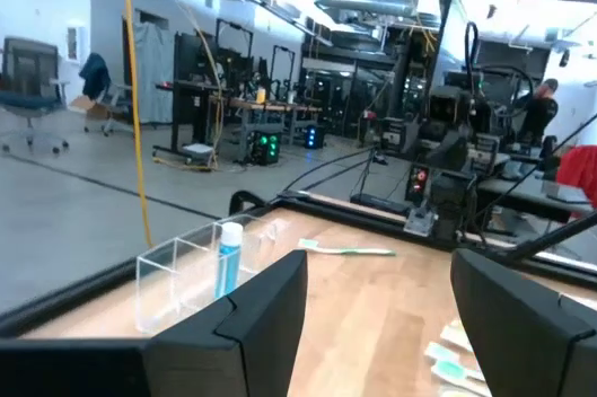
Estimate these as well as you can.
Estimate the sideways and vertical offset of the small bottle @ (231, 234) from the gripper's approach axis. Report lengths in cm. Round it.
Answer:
left: 13 centimeters, down: 11 centimeters
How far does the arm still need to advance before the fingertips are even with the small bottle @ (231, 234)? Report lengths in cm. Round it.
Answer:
26 centimeters
